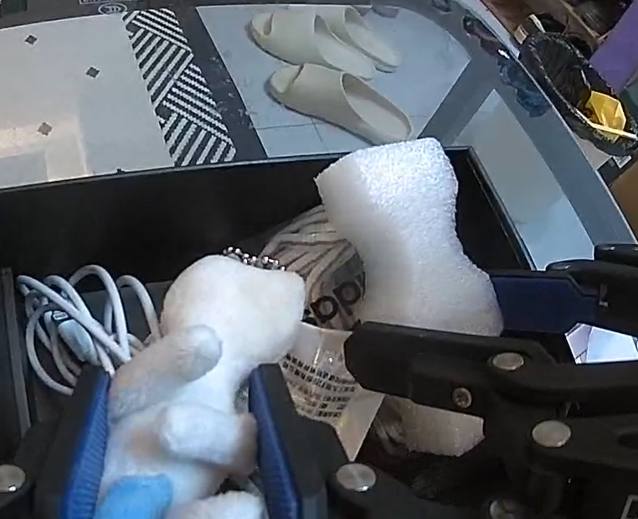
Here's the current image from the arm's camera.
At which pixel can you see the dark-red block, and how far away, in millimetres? There isn't a dark-red block in this view.
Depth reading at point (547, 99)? ~406 millimetres
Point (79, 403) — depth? ~93 millimetres
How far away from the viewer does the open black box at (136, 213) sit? ~144 millimetres
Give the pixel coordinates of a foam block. (403, 242)
